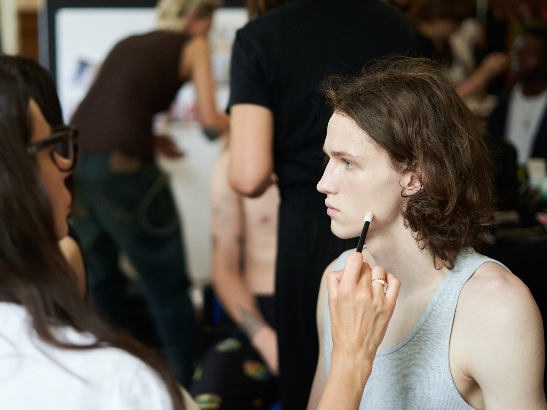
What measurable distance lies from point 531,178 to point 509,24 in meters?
1.60

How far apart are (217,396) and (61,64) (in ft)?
7.58

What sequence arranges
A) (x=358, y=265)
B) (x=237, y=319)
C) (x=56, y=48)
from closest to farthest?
(x=358, y=265)
(x=237, y=319)
(x=56, y=48)

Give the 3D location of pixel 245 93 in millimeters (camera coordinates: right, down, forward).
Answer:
(-59, -238, 1120)

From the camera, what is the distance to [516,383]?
715mm

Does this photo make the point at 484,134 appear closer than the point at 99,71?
Yes

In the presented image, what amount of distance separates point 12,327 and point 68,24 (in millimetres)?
2810

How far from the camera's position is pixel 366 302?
0.69m

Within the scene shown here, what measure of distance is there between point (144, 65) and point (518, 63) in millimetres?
1749

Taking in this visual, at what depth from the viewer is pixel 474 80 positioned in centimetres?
274

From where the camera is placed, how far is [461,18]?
105 inches

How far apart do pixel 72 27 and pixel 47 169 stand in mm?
2621

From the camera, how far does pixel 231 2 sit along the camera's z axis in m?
3.07

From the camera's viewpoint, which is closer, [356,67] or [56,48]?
[356,67]

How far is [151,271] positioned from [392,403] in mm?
1432

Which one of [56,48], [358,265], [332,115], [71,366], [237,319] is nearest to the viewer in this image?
[71,366]

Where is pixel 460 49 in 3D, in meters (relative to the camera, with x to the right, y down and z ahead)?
(1.14, -0.95, 3.22)

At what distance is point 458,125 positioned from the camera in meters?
0.81

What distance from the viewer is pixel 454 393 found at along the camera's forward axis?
77cm

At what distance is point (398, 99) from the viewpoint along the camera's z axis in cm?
80

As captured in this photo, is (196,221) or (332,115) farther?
(196,221)

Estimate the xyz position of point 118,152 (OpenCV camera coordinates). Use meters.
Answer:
(-0.60, -0.20, 2.02)

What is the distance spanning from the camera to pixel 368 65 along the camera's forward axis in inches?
42.4
